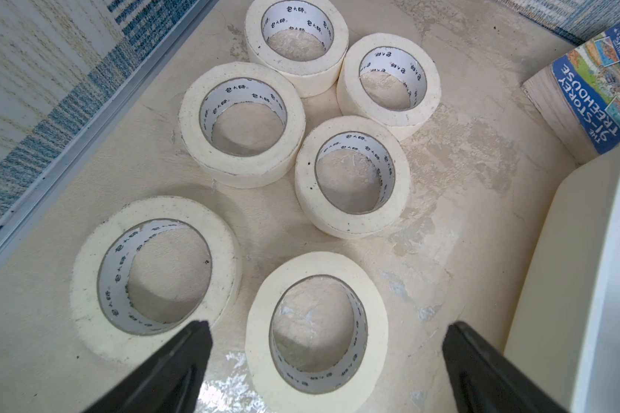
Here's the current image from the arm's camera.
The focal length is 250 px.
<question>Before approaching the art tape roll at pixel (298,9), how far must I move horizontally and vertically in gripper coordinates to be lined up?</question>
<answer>4.0 centimetres to the left, then 13.6 centimetres up</answer>
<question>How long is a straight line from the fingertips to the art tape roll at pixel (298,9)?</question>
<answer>32.4 centimetres</answer>
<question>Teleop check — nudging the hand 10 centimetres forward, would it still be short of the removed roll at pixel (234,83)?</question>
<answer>yes</answer>
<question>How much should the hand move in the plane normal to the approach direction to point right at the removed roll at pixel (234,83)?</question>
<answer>9.8 centimetres to the left, then 6.7 centimetres up</answer>
